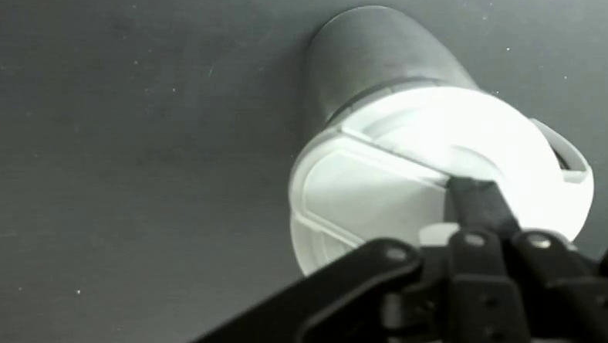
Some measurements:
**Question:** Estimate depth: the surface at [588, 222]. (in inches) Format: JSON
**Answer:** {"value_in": 17.2}

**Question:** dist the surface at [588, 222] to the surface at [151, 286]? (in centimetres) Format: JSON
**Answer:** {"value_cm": 35.3}

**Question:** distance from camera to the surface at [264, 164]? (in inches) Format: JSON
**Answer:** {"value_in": 16.8}

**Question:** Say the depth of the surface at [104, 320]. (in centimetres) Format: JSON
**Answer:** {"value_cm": 47.9}

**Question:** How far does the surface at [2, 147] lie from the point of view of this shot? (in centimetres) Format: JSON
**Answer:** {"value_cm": 42.7}

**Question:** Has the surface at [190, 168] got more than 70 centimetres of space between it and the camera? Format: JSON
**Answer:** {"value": false}

